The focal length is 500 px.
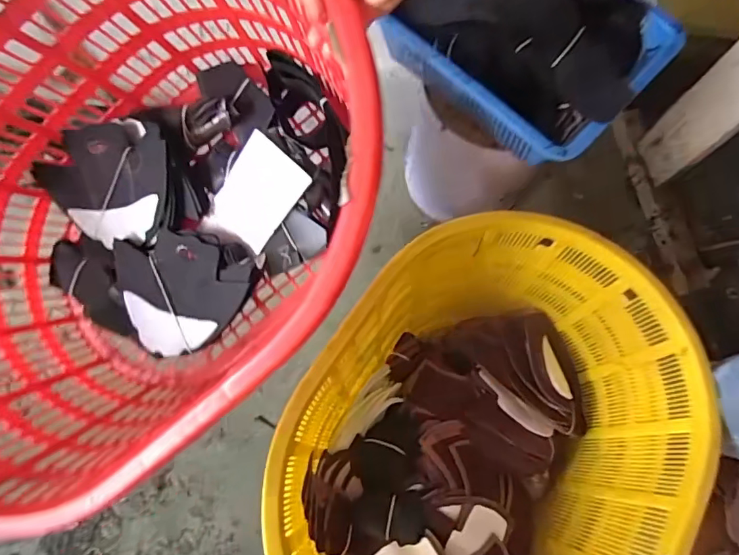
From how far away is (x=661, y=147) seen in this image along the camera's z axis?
1017 millimetres

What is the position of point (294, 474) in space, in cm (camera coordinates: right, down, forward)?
(-10.0, 26.1, 66.0)

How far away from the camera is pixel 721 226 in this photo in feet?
3.505

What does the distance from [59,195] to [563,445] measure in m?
0.868

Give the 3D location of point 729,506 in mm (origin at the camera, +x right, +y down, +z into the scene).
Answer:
(573, 364, 793)

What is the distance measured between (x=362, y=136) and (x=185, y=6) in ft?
1.158

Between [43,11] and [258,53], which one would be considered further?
[258,53]

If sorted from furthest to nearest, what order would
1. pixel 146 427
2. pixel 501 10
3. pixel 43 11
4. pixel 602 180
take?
pixel 602 180
pixel 501 10
pixel 146 427
pixel 43 11

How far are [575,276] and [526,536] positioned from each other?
0.418 metres

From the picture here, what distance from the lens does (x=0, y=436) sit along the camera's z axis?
1.836 ft

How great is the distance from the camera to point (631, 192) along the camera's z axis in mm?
1158

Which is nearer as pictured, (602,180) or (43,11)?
(43,11)

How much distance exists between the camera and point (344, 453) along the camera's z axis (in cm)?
79.9

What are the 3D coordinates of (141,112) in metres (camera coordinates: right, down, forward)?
(-0.311, -0.225, 0.681)

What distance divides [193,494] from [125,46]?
2.564 feet

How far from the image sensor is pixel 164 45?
62.3 centimetres

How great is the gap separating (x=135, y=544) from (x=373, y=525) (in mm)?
496

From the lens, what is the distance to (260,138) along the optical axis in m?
0.621

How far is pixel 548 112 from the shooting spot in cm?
75.1

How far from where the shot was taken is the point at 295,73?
0.622m

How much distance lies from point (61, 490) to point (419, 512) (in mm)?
465

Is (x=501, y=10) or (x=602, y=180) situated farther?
(x=602, y=180)

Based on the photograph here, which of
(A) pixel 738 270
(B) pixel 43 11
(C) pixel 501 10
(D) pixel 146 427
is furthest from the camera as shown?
(A) pixel 738 270
